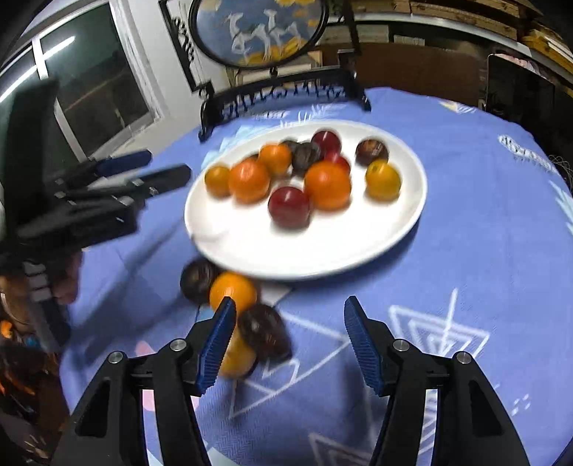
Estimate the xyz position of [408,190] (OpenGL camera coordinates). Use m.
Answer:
(0.117, 0.042, -0.194)

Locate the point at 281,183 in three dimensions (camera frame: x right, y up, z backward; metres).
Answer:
(-0.007, 0.059, -0.270)

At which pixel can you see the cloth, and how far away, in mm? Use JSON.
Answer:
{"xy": [474, 250], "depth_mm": 155}

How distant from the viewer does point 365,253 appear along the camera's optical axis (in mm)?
147

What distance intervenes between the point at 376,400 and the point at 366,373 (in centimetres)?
6.7

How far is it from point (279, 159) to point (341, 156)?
6.9 centimetres

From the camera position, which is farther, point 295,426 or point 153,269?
point 153,269

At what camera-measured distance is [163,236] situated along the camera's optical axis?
0.891 ft

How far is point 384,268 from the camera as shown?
0.566ft

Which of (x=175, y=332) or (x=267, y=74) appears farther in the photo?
(x=267, y=74)

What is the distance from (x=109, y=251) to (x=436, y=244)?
1.436 ft

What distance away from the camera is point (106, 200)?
99 millimetres

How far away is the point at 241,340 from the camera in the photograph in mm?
134

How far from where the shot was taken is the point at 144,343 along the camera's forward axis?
6.66 inches

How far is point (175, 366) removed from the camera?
0.202ft

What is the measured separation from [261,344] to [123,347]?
166 millimetres

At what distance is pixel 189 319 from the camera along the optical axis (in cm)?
18.1

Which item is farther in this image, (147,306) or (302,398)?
(147,306)
